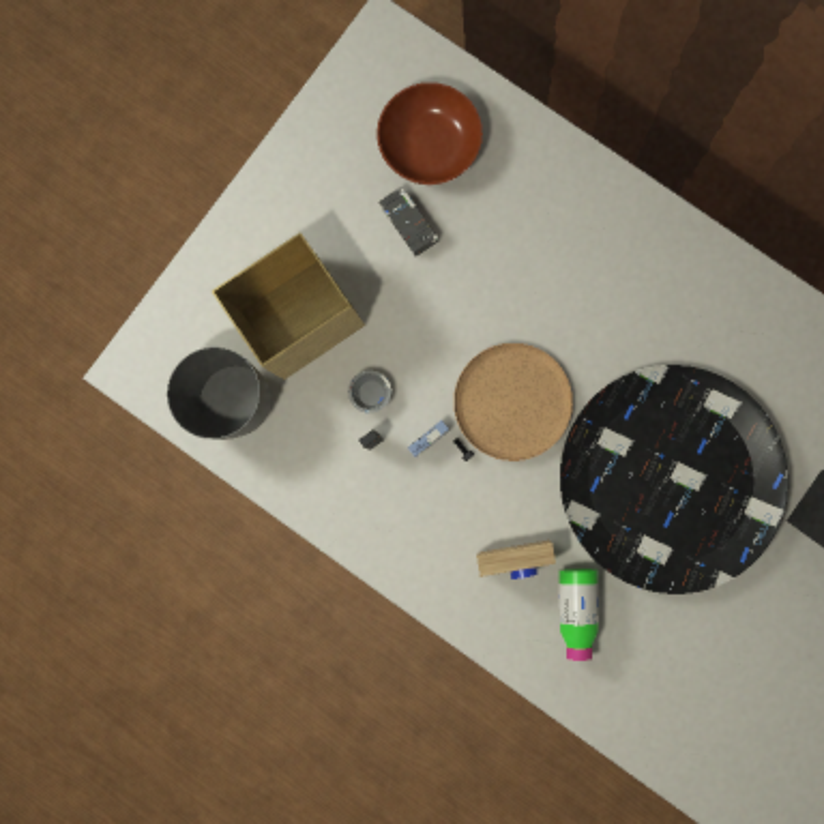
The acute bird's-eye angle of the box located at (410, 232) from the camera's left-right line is 56°.
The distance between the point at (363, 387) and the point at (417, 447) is 10 cm.
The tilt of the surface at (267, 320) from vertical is 89°.
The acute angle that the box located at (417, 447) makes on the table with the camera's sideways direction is 39°.
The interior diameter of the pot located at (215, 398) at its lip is 10 cm.
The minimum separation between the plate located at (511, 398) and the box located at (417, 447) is 1 cm.
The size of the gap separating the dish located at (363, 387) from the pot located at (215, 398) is 9 cm.
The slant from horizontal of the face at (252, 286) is 90°.
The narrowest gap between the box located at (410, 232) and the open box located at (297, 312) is 10 cm.
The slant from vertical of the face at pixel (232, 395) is 90°.
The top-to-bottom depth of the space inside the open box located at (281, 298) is 11 cm.
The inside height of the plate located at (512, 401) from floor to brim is 1 cm.
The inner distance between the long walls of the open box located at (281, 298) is 10 cm.
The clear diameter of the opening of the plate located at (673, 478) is 27 cm.
